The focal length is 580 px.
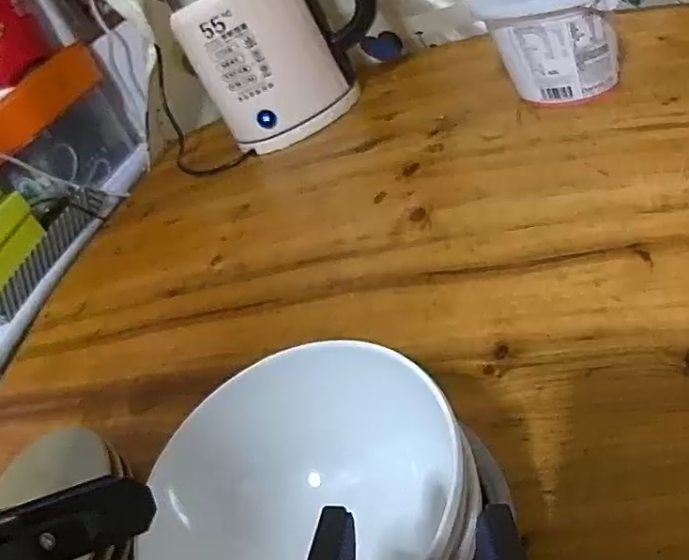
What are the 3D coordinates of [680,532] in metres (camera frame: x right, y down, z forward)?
(0.116, 0.085, 0.162)

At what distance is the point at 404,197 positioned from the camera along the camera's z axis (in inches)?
15.83

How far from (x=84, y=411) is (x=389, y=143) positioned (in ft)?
1.055

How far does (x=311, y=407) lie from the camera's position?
0.192 m

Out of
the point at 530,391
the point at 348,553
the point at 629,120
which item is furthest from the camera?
the point at 629,120

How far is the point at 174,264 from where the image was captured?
49.0 centimetres

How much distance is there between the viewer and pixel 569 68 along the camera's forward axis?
385mm

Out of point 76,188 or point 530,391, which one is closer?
point 530,391

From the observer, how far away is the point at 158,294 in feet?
1.529

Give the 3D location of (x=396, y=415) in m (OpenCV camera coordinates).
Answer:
(0.016, 0.041, 0.172)

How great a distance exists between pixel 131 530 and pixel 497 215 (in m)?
0.267

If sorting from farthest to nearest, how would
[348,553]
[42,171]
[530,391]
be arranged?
[42,171], [530,391], [348,553]

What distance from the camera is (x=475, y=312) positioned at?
0.288 m

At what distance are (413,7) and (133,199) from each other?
1.331 feet

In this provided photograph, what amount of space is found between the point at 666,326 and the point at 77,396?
15.95 inches

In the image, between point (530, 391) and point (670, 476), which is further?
point (530, 391)

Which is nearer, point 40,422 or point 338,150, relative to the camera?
point 40,422

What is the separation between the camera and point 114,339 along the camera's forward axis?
1.467 ft

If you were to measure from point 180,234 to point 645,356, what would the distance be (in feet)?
1.405

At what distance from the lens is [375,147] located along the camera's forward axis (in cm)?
48.4

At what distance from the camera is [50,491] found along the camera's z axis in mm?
302

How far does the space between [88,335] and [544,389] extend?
398 millimetres

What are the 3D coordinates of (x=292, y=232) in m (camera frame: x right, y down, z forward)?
(-0.039, -0.036, 0.434)
